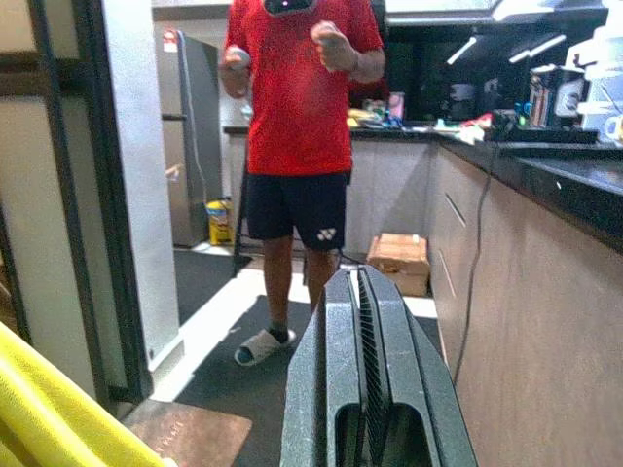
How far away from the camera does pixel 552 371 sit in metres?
0.553

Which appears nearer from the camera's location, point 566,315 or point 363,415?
point 363,415

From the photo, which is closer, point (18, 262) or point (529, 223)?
point (529, 223)

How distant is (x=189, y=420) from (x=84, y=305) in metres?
0.456

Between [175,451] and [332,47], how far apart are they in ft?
3.749

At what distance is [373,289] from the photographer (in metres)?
0.093

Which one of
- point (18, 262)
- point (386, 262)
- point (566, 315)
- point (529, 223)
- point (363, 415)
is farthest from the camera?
point (386, 262)

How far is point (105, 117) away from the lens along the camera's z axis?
3.255ft

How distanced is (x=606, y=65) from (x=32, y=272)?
1.672 metres

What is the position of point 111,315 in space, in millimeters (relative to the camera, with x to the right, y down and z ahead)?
(-571, 241, 1125)

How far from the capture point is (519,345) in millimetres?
689

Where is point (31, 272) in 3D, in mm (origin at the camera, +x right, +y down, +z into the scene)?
(-755, 111, 1061)

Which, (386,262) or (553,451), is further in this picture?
(386,262)

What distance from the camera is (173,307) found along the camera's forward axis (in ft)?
4.453

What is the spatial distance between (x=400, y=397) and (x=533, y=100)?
165.2cm

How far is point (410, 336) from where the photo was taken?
0.080 m

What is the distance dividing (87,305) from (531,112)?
1592 millimetres

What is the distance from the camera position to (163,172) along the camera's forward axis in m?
1.239

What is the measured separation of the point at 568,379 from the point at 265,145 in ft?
3.163

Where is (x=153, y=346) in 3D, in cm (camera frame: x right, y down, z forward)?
(-50.6, 37.0, 126.4)

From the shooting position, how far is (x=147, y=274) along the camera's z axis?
1204 mm

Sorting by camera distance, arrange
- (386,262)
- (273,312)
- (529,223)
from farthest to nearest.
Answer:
1. (386,262)
2. (273,312)
3. (529,223)

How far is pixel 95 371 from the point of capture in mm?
1069
